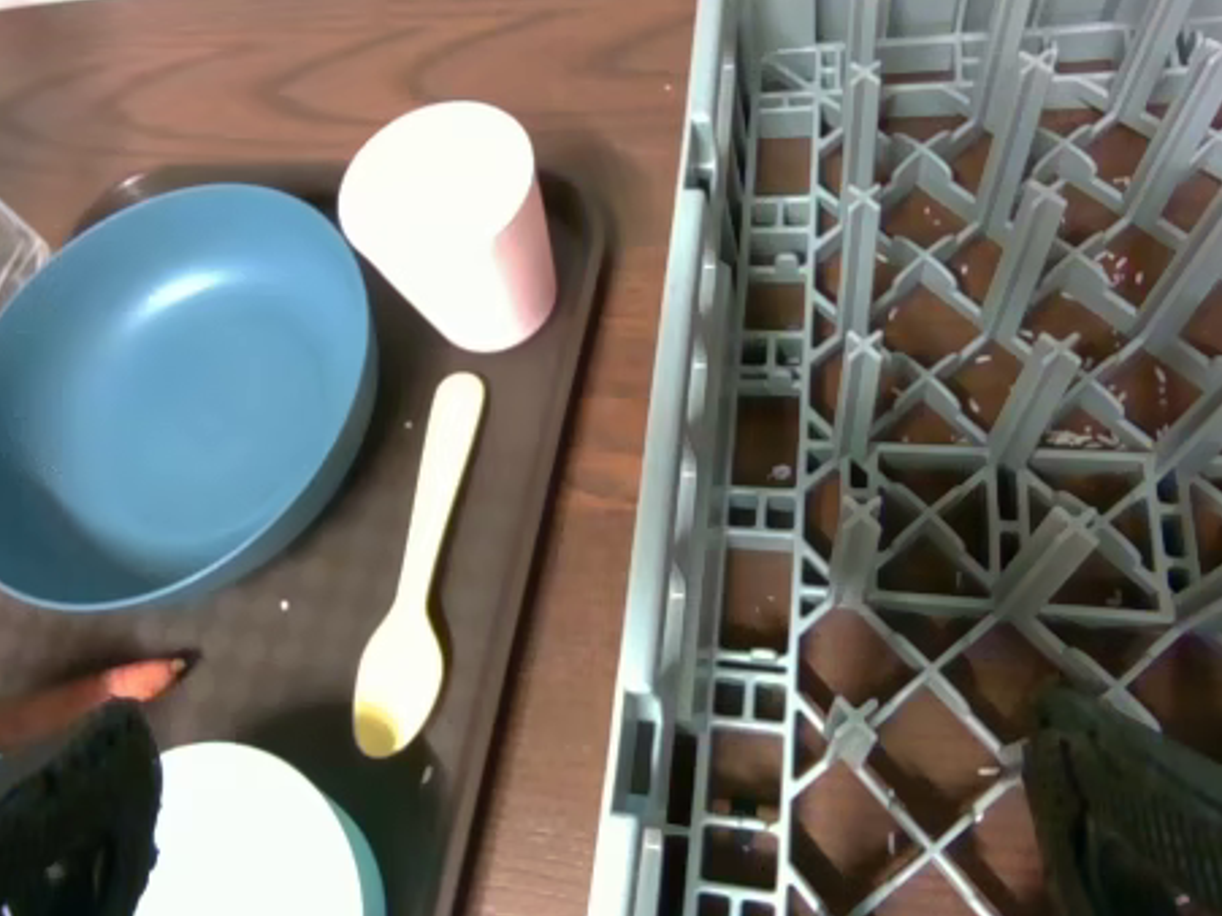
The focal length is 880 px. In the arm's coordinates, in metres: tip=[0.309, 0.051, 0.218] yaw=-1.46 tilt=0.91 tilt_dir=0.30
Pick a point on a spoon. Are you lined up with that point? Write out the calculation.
Spoon: pixel (399, 681)
Spot straight below the gripper: (734, 846)
Offset right in the image ≈ -0.120 m
Offset up in the image ≈ 0.058 m
Image right, in the arm's axes = (cos(yaw), sin(yaw)) = (cos(-1.46), sin(-1.46)) = (0.111, -0.994)
Image up, in the arm's axes = (-sin(yaw), cos(yaw)) = (0.994, 0.111)
Move = offset right × image right + offset up × image up = -0.120 × (0.111, -0.994) + 0.058 × (0.994, 0.111) = (0.044, 0.126) m
Target = tip + move = (0.309, 0.051) + (0.044, 0.126) = (0.353, 0.177) m
Distance to move = √(0.044² + 0.126²) = 0.133 m
Lined up (within 0.02 m)? 0.133 ≥ 0.02, so no
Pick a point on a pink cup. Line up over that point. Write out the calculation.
Pink cup: pixel (440, 210)
Spot straight below the gripper: (734, 846)
Offset right in the image ≈ -0.088 m
Offset up in the image ≈ 0.216 m
Image right, in the arm's axes = (cos(yaw), sin(yaw)) = (cos(-1.46), sin(-1.46)) = (0.111, -0.994)
Image up, in the arm's axes = (-sin(yaw), cos(yaw)) = (0.994, 0.111)
Move = offset right × image right + offset up × image up = -0.088 × (0.111, -0.994) + 0.216 × (0.994, 0.111) = (0.205, 0.111) m
Target = tip + move = (0.309, 0.051) + (0.205, 0.111) = (0.514, 0.162) m
Distance to move = √(0.205² + 0.111²) = 0.233 m
Lined up already (within 0.02 m)? 0.233 ≥ 0.02, so no
